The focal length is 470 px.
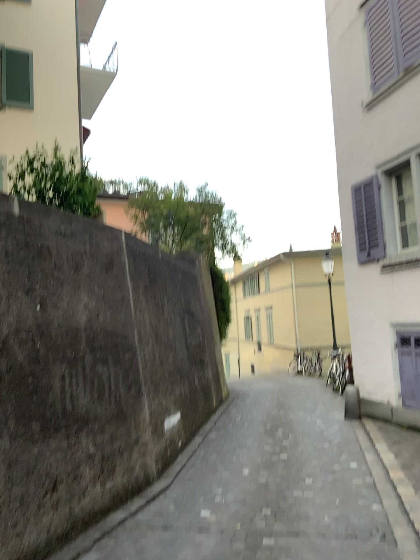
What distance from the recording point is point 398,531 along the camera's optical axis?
3611 mm

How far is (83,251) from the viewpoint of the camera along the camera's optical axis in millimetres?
4406

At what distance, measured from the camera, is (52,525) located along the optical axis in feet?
11.1

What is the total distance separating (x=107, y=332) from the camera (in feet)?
15.1

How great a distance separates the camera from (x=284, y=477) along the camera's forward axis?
483cm

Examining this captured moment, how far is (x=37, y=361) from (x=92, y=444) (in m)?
0.98

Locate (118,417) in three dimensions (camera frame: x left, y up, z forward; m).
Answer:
(0.91, -1.37, 4.57)

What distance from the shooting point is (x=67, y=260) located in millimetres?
4172

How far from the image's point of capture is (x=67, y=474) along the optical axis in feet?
12.0

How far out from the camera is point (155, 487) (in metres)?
4.74

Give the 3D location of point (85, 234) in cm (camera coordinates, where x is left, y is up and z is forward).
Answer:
(120, 42, 445)

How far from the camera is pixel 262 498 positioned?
14.1 feet

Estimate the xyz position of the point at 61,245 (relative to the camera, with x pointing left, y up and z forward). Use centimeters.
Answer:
(132, 29, 411)

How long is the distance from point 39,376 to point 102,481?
1.21m
